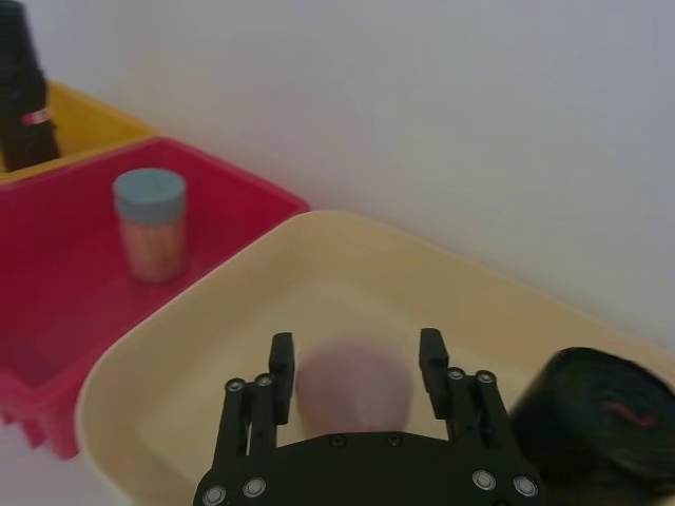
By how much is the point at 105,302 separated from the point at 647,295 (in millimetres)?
413

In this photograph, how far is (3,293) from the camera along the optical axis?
0.303 metres

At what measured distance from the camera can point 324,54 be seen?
35.2 cm

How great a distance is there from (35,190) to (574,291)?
42.9 centimetres

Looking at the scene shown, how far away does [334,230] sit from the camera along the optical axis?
35.3 cm

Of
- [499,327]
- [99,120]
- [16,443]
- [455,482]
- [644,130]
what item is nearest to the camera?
[455,482]

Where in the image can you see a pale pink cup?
(353, 389)

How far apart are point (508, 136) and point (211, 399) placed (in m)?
0.281

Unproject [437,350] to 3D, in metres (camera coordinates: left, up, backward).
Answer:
(-0.038, -0.038, -0.159)

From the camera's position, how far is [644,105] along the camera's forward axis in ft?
0.859

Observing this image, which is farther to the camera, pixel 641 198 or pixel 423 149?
pixel 423 149

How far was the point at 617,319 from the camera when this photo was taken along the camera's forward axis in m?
0.330

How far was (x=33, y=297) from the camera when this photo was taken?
0.307 metres

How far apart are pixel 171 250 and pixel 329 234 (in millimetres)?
128

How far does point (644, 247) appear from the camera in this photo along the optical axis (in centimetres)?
29.8

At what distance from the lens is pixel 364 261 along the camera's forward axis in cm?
36.4

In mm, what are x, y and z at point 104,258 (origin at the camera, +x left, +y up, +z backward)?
(198, -6, -352)

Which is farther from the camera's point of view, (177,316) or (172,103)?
(172,103)
